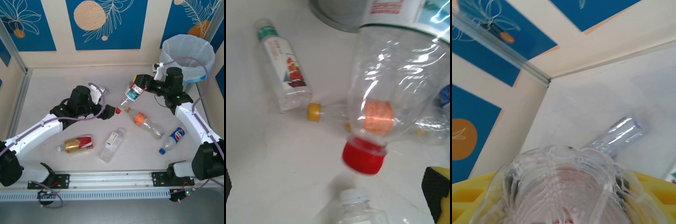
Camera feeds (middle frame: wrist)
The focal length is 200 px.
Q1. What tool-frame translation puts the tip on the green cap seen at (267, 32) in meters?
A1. left 0.108 meters, then up 0.034 meters, then forward 0.325 meters

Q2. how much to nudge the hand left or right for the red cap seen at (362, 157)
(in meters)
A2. right 0.028 meters

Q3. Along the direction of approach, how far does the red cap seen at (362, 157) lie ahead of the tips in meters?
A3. about 0.043 meters

